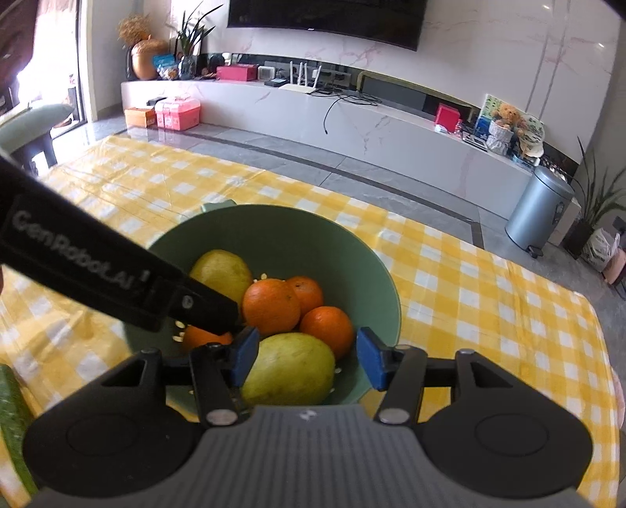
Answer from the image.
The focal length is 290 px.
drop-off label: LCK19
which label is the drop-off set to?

LCK19

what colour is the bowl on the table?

Dull green

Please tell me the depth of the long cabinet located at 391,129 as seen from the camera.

around 1.38 m

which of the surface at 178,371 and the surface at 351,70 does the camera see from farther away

the surface at 351,70

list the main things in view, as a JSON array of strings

["gripper", "bowl", "orange fruits", "yellow-green fruits", "checked tablecloth", "TV", "long white TV stand", "trash can", "potted plants", "pink box", "teddy bear", "router"]

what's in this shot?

A black gripper reaches over a bowl of fruit on a checked tablecloth, with a living room and a TV on the wall behind.

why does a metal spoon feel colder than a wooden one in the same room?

Metal conducts heat away from your hand faster than wood does.

